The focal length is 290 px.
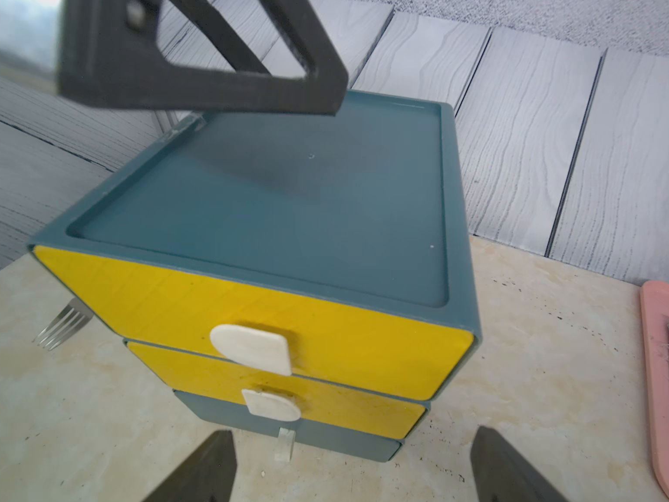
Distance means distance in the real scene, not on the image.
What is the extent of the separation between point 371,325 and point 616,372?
397 mm

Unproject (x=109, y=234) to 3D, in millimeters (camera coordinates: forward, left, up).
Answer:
(137, 98, 6)

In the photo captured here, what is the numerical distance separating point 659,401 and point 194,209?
0.494m

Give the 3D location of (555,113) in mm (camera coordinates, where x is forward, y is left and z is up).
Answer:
(362, -283, 163)

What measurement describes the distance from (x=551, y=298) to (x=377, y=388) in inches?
14.54

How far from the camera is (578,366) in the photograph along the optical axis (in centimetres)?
32.3

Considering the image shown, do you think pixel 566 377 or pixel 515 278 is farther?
pixel 515 278

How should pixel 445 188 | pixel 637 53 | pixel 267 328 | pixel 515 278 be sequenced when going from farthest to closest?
1. pixel 515 278
2. pixel 637 53
3. pixel 445 188
4. pixel 267 328

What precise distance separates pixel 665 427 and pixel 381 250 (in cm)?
40.5

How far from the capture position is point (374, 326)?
0.117m

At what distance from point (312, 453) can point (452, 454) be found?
0.443ft

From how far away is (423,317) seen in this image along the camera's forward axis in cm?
10.8

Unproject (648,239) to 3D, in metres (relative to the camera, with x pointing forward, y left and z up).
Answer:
(0.378, -0.442, 0.016)

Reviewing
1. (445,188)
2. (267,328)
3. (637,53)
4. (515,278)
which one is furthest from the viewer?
(515,278)

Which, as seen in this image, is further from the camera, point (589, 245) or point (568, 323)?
point (589, 245)

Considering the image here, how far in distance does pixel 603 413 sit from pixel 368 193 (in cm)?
36.1

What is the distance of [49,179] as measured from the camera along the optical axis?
493 millimetres

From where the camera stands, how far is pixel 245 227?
0.141 m

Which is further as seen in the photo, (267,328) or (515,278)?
(515,278)

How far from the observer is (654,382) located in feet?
1.011

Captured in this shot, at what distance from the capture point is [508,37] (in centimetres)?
34.8

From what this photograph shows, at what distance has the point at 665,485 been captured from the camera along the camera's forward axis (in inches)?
9.41

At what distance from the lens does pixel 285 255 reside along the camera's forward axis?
0.130 metres
